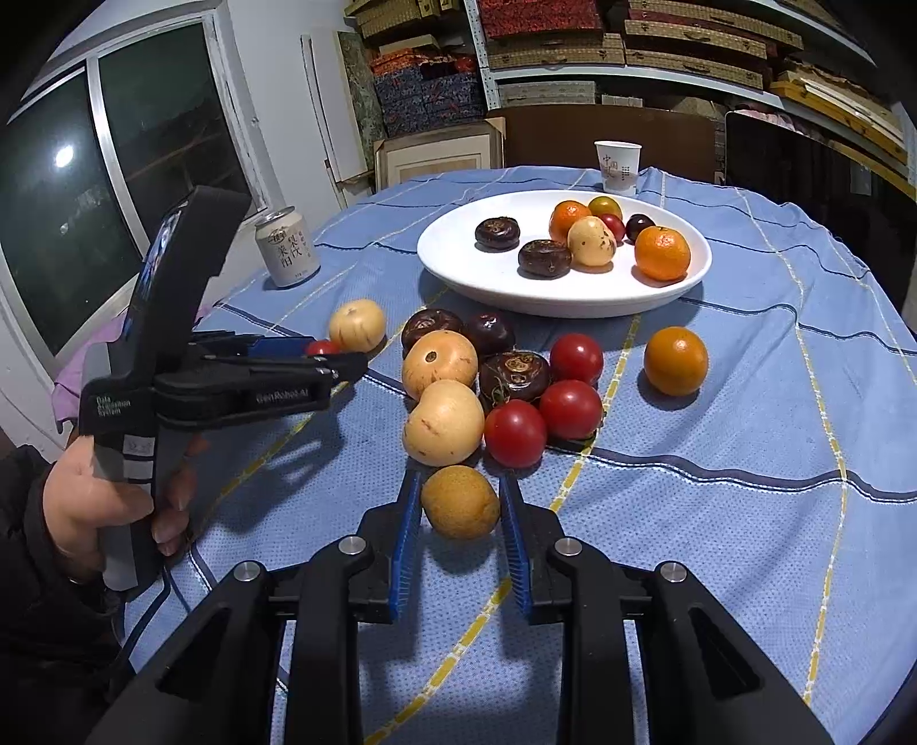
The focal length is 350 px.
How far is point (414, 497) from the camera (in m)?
0.105
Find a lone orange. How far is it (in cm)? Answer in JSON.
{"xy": [675, 361], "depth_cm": 15.5}
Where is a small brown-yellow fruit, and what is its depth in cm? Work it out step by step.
Pixel: (460, 502)
Edges: (428, 520), (492, 488)
Size in pixels = sqrt((492 - 428)^2 + (520 - 488)^2) = 72 px
Physical size: about 2.4 cm
Depth = focal length * physical size / size in pixels = 350 * 2.4 / 72 = 11.7 cm
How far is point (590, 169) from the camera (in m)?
0.548
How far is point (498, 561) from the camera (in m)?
0.130
